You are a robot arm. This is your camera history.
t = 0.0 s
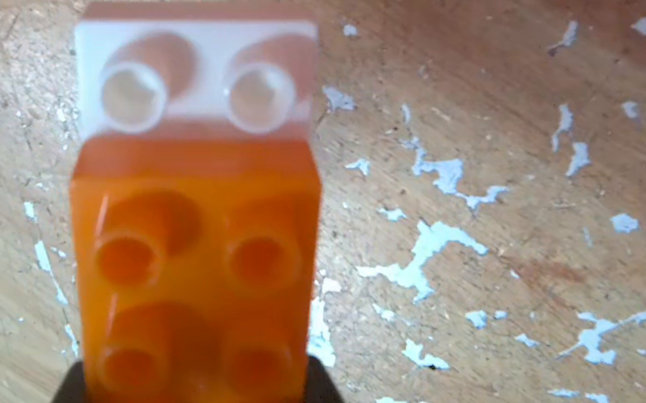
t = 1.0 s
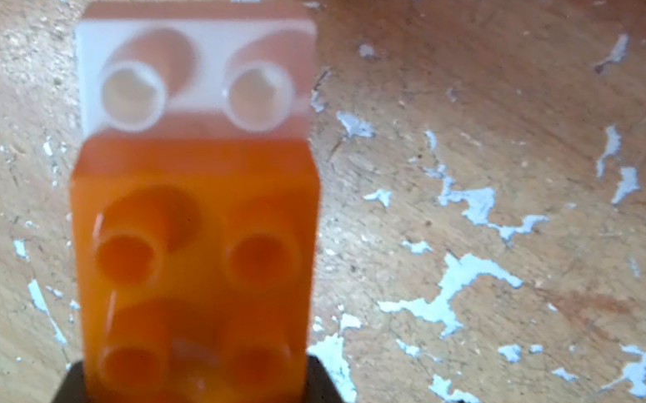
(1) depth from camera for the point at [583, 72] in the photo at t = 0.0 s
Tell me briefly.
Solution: Depth: 15.9 cm.
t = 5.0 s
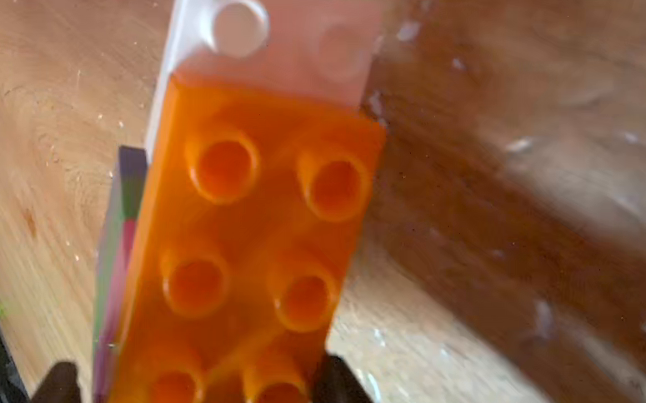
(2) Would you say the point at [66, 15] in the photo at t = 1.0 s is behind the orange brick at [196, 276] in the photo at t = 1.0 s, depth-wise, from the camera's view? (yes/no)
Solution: Yes.
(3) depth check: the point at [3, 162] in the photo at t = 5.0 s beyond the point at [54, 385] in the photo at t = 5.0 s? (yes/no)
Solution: Yes.
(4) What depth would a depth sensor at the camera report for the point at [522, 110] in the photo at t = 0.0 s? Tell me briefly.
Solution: Close to 16.3 cm.
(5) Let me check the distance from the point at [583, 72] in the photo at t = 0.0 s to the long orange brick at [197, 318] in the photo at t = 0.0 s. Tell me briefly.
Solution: 12.5 cm or so.
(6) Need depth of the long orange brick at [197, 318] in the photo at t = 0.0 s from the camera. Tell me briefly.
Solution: That's 7.8 cm.
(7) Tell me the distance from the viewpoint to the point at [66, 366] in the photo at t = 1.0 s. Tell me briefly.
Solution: 18.5 cm.
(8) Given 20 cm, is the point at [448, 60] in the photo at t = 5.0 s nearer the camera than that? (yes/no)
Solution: Yes.
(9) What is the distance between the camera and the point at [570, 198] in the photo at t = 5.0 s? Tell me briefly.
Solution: The camera is 9.9 cm from the point at [570, 198] in the photo at t = 5.0 s.
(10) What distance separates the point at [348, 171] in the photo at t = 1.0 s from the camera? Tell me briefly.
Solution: It's 15.2 cm away.
